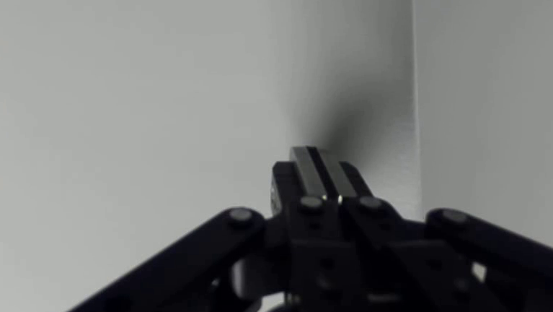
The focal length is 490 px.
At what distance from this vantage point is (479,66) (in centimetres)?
37.4

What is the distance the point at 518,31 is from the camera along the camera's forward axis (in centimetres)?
36.8

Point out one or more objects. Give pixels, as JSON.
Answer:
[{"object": "pale door", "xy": [48, 41]}]

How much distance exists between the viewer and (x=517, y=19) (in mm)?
369

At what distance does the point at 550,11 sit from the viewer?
363mm
